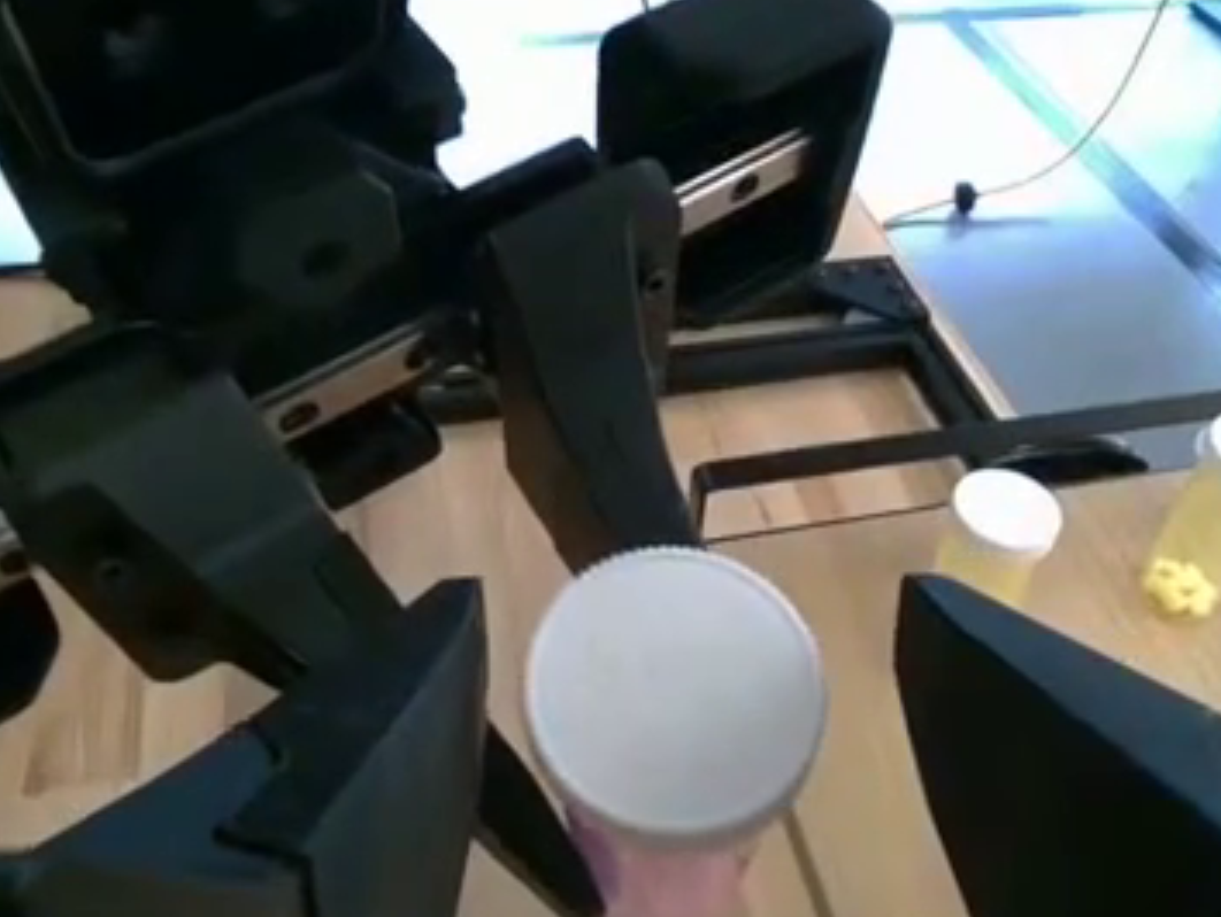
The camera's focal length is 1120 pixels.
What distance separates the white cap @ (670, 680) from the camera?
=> Roughly 9.3 centimeters.
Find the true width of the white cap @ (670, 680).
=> roughly 2.5 centimeters
